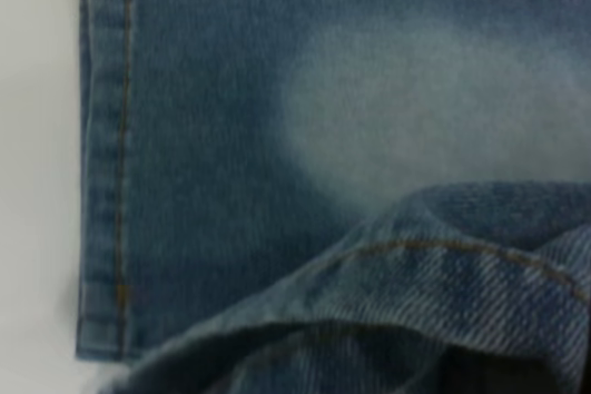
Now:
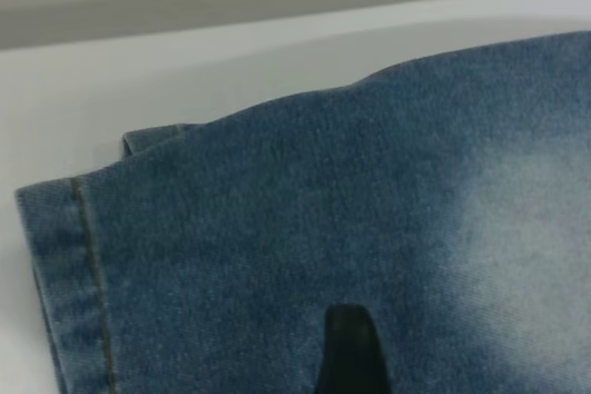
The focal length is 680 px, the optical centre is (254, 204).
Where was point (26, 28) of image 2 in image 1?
out of view
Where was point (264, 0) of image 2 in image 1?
out of view
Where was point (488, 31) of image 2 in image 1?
out of view
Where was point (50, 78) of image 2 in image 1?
out of view
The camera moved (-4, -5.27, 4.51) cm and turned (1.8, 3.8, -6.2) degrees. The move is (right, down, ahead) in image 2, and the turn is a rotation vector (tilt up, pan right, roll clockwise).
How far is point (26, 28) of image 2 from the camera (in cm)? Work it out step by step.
In image 1: out of view, so can't triangulate
Depth by eye ≈ 25.4 cm
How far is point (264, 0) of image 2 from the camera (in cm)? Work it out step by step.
In image 1: out of view, so can't triangulate
Depth by eye ≈ 27.7 cm
